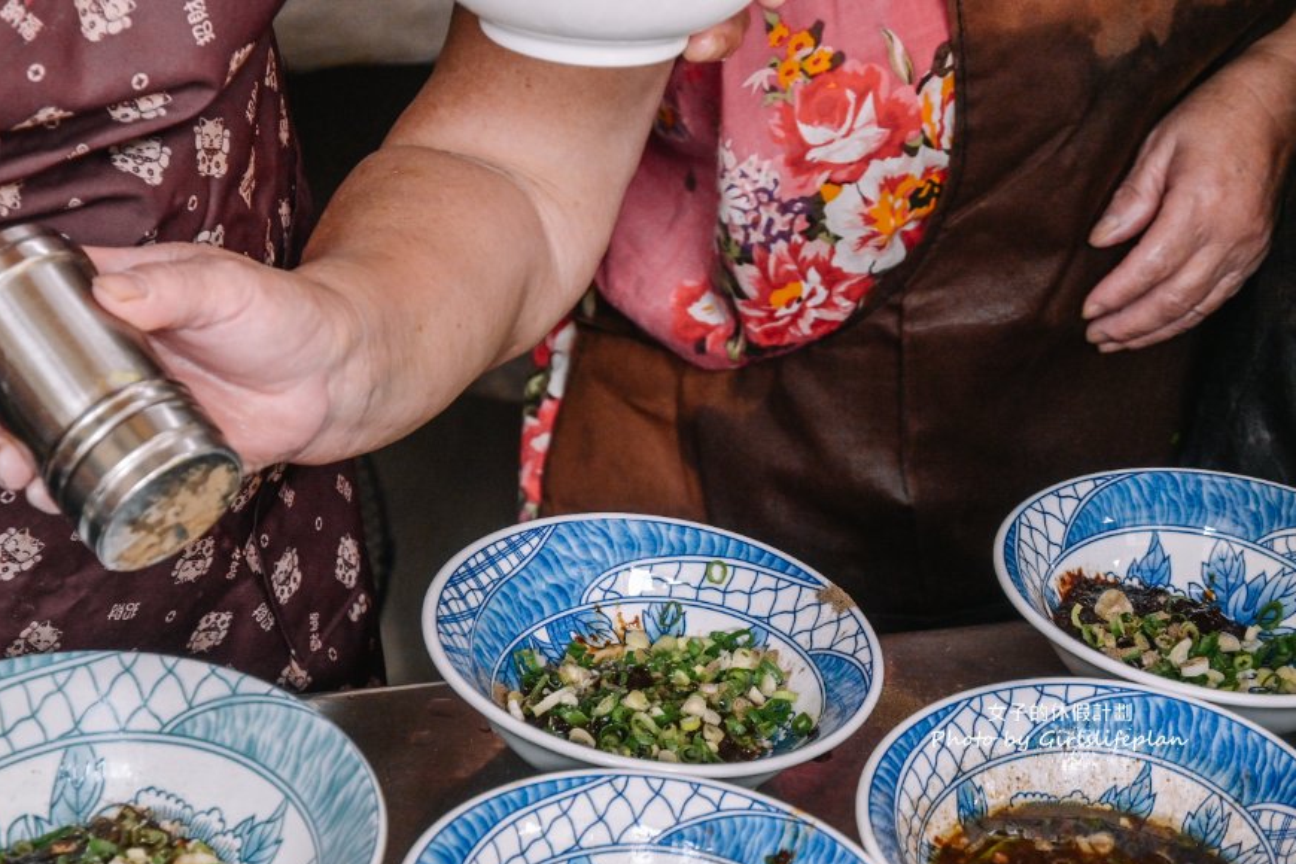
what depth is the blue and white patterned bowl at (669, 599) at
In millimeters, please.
940 millimeters
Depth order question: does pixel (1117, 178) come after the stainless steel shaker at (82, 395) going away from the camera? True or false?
true
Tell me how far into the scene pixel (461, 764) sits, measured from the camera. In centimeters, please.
87.2 centimeters
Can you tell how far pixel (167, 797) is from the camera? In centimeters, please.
82.7 centimeters
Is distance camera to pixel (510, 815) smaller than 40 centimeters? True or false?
false
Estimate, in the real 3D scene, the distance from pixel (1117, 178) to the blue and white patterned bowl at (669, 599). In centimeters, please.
29.2 centimeters
